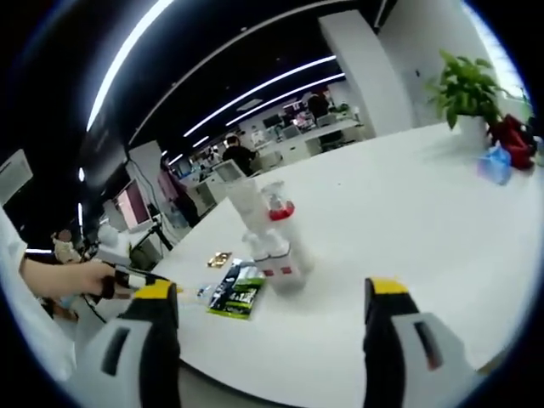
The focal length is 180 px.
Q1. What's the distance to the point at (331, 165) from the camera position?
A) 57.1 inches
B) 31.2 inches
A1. B) 31.2 inches

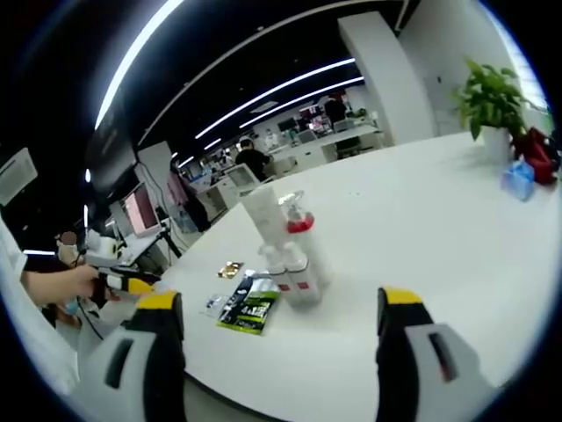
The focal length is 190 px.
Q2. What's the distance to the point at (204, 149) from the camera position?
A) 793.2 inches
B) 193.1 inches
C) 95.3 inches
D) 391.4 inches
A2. B) 193.1 inches

